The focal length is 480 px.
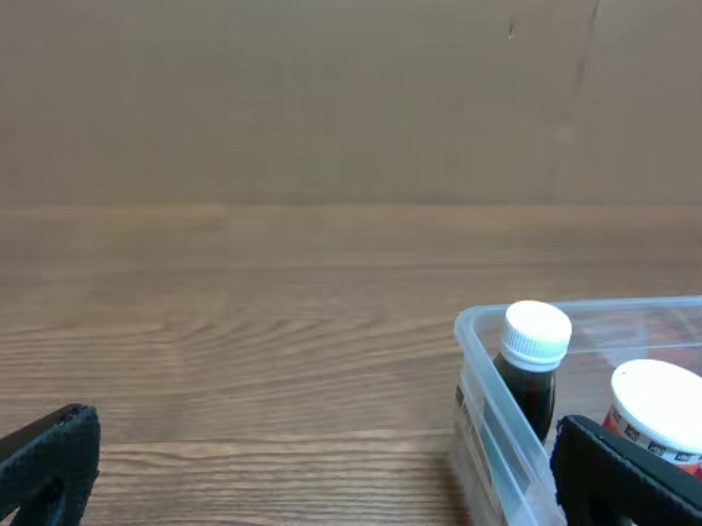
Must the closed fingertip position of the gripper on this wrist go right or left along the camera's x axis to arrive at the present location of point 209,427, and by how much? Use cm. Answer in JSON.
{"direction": "left", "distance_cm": 8.4}

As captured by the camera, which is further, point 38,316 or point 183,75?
point 183,75

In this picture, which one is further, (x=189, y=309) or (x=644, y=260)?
(x=644, y=260)

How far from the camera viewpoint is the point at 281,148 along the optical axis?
1.918 ft

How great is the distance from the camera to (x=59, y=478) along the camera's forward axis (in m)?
0.08

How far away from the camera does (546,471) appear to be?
17.6 centimetres

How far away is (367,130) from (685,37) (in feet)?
1.30

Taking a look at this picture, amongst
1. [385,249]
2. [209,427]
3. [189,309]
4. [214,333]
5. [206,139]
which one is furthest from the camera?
[206,139]

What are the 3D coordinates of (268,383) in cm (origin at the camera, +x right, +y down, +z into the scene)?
(-5.9, 8.5, 33.3)

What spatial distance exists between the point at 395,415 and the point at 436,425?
0.03 metres

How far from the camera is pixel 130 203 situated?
0.59m

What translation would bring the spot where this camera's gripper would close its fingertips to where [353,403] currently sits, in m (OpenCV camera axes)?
(0.007, 0.062, 0.228)

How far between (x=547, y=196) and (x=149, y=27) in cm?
53.9

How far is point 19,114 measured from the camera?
0.52 metres

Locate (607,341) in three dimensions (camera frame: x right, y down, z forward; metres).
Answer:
(0.147, 0.045, 0.278)

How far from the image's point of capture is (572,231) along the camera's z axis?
0.59m

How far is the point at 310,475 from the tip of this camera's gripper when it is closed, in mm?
200

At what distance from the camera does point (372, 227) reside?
569 mm

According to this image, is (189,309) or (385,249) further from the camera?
(385,249)

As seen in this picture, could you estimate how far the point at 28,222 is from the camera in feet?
1.72

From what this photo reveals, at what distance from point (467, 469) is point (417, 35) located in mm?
471

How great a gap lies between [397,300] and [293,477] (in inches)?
8.02

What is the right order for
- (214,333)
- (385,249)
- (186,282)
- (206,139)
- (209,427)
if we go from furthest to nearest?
(206,139), (385,249), (186,282), (214,333), (209,427)

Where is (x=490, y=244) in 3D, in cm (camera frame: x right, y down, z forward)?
(15.7, -2.1, 54.5)

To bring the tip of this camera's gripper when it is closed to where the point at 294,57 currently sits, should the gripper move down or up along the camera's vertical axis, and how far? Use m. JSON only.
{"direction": "up", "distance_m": 0.268}

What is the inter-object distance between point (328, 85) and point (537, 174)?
303 mm

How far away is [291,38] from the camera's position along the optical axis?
52.8 cm
